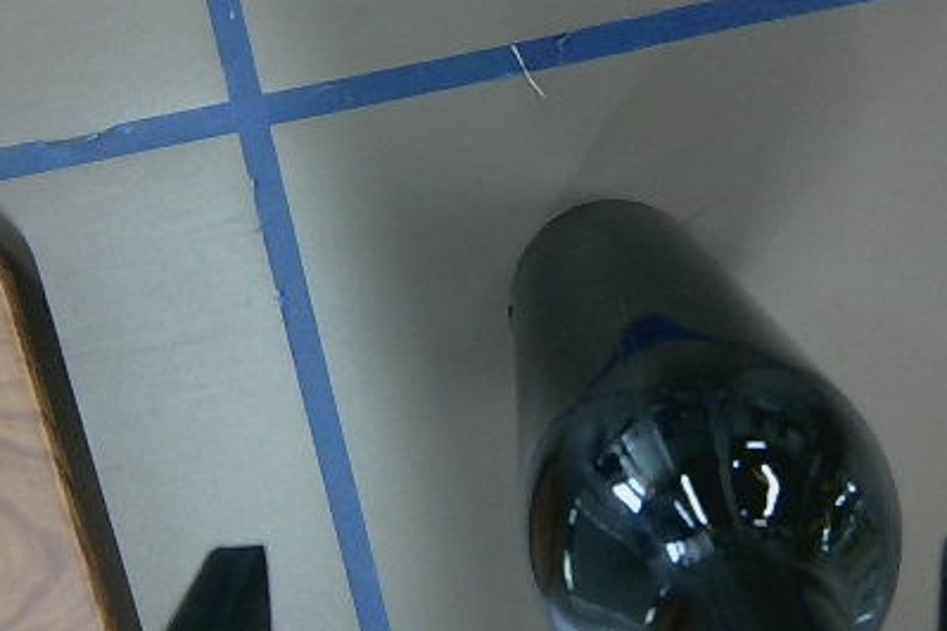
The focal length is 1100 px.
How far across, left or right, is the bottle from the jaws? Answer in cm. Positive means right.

2.0

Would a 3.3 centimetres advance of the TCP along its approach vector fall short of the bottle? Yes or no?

No

